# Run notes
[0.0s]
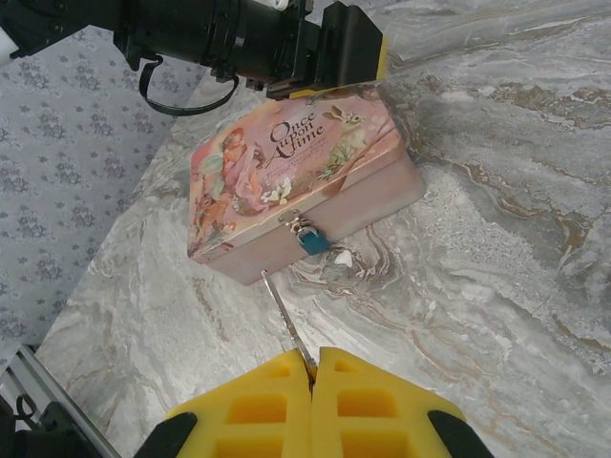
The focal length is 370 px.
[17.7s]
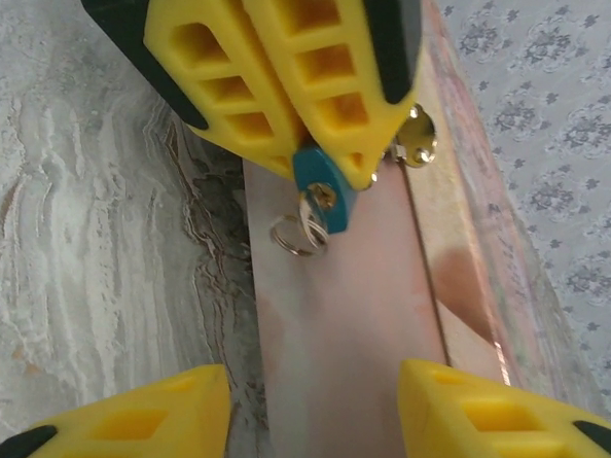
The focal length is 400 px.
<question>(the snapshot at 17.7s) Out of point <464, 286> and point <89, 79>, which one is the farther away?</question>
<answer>point <89, 79></answer>
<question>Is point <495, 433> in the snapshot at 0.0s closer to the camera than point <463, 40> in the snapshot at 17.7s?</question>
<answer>yes</answer>
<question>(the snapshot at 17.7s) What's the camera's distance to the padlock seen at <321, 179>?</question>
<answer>roughly 10.0 cm</answer>
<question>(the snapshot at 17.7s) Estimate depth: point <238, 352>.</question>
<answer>roughly 19.9 cm</answer>
